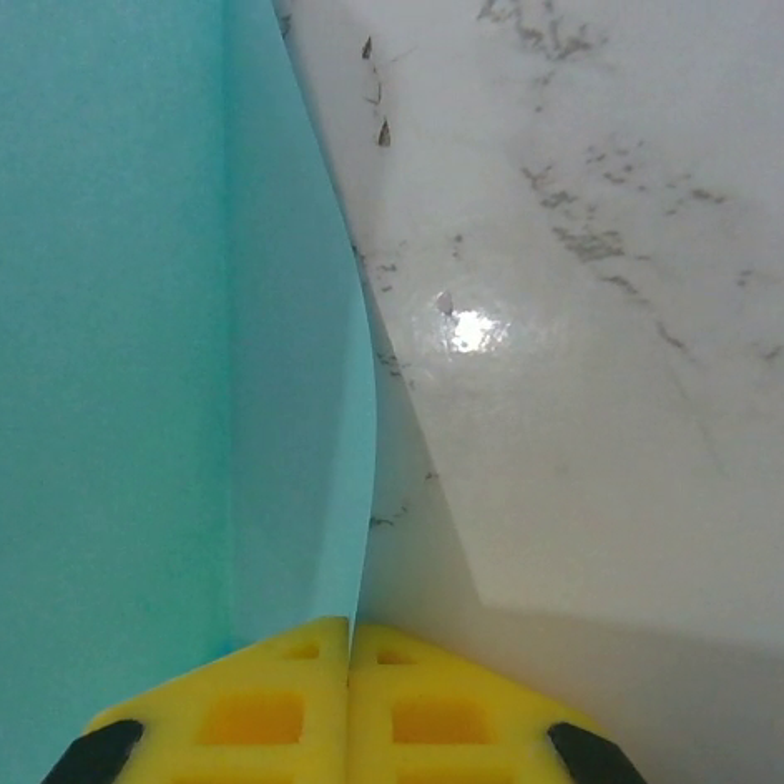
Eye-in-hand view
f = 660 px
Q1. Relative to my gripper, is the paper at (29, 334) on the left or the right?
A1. I'd say left.

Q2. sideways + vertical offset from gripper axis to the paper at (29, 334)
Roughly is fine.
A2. You'd move 4 cm left and 4 cm up.

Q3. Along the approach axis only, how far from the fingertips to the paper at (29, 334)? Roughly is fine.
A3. Roughly 1 cm.

